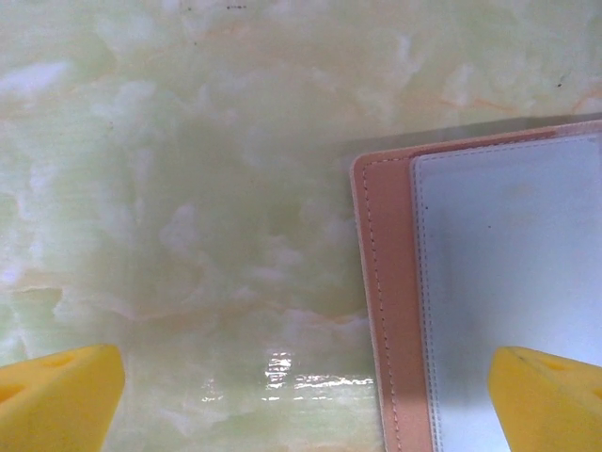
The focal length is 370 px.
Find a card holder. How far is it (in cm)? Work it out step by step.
Location: (427, 211)
Edges: (368, 308), (594, 279)
Span in pixels = sqrt((594 - 368)^2 + (308 - 279)^2) = 228 px
Actual span: about 6.7 cm
Depth = focal length * actual span / span in pixels = 370 * 6.7 / 228 = 10.9 cm
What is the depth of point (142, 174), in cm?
10.9
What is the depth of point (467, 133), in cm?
11.0
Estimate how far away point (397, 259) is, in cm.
11.1
